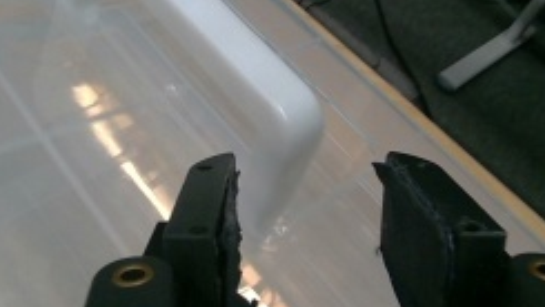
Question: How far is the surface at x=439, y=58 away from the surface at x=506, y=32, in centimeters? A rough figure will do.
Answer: It's about 28cm.

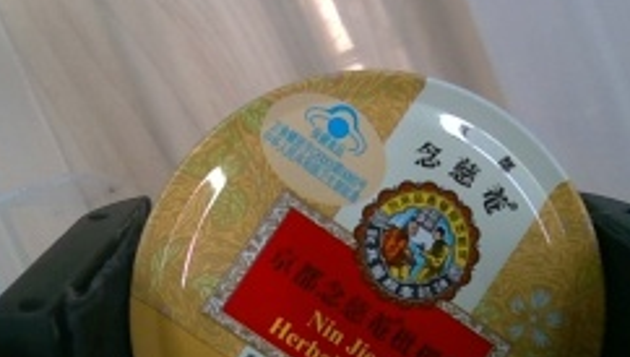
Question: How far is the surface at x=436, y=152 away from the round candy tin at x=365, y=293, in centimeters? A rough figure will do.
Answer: It's about 2cm.

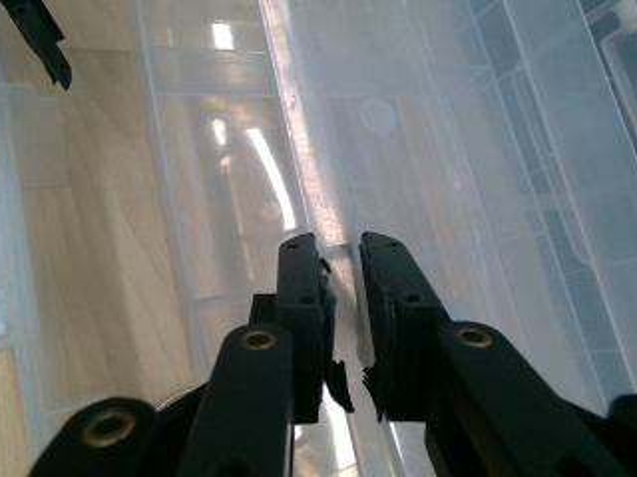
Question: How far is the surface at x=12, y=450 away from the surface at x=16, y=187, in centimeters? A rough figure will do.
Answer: It's about 14cm.

